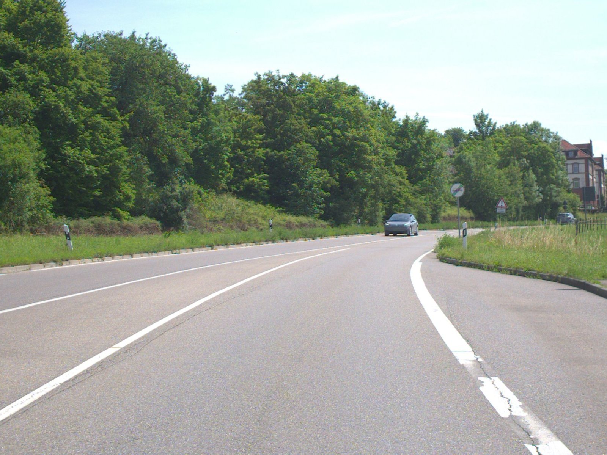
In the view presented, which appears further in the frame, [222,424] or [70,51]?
[70,51]

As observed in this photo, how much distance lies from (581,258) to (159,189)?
42618mm

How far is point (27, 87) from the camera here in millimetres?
56777

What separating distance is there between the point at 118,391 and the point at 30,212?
40266 millimetres

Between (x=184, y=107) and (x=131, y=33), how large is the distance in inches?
203

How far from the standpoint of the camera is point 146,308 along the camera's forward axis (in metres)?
20.7

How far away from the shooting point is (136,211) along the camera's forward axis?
6656 centimetres

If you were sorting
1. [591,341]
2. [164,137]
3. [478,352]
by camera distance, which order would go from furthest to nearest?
[164,137], [591,341], [478,352]

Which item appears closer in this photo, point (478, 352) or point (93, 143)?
point (478, 352)

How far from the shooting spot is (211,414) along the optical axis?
9.96 metres

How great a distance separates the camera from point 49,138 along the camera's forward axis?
5599cm

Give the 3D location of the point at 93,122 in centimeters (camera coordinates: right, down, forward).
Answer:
(-979, -487, 6048)

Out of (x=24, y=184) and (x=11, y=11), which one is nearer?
(x=24, y=184)

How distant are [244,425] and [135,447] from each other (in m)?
1.13

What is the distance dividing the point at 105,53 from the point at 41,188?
1900cm

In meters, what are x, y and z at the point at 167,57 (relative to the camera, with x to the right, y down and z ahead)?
(-6.98, -8.71, 66.91)

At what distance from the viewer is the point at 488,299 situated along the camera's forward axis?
76.6 ft

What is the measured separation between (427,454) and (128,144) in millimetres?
55837

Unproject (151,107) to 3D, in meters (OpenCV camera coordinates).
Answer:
(-7.69, -6.06, 65.80)

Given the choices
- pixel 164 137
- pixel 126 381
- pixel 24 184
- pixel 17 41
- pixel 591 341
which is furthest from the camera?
pixel 164 137

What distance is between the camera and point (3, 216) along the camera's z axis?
158 ft

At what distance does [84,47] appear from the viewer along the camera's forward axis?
62441mm

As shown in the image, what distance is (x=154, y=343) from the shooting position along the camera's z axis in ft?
50.1
